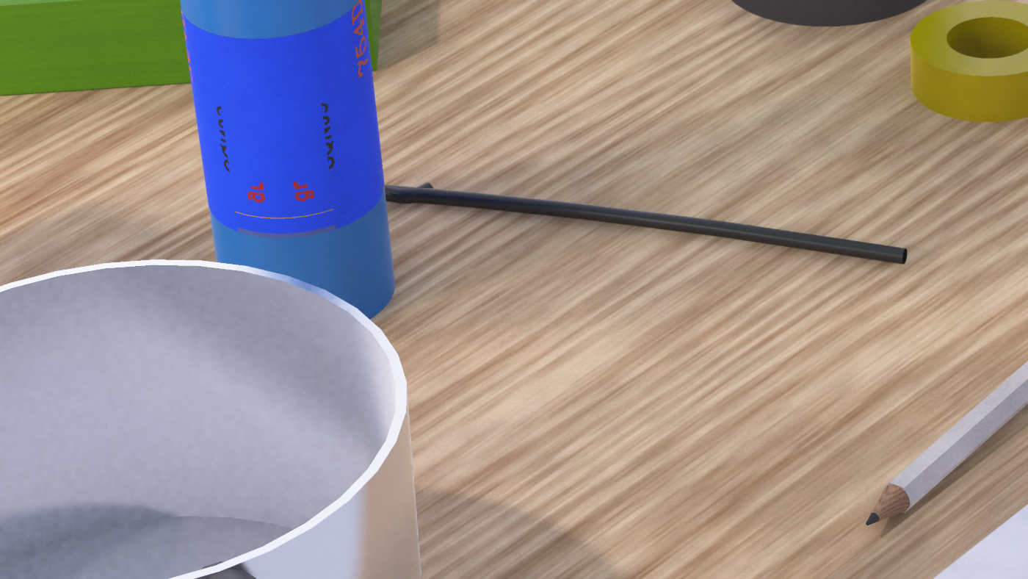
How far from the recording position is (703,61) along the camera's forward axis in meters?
1.38

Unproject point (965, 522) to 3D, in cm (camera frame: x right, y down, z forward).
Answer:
(14.2, 7.3, 114.7)

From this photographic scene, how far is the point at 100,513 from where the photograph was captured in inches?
45.01

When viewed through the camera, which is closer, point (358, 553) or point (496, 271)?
point (358, 553)

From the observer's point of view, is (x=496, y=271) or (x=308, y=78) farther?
(x=496, y=271)

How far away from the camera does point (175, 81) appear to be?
1396 millimetres

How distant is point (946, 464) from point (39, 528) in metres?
0.28

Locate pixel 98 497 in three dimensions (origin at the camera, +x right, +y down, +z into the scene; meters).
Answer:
(-0.129, 0.065, 1.140)

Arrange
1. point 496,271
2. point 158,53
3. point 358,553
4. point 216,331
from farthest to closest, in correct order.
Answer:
point 158,53 > point 496,271 > point 216,331 > point 358,553

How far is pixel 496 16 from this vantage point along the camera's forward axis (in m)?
1.43

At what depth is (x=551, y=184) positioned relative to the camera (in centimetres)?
131.2

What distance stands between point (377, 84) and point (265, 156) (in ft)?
0.63

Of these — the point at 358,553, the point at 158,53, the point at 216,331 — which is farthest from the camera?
the point at 158,53

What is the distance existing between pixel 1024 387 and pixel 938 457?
4.9cm

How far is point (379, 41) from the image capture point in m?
1.42

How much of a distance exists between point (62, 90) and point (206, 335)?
12.26 inches

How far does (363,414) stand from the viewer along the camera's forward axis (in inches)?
42.68

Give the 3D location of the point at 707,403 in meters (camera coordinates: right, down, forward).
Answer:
(0.063, 0.037, 1.186)

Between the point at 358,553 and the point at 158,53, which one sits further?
the point at 158,53

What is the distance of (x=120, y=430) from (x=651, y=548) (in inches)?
6.61

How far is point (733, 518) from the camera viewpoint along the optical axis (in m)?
1.13

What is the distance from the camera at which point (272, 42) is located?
1.18 m
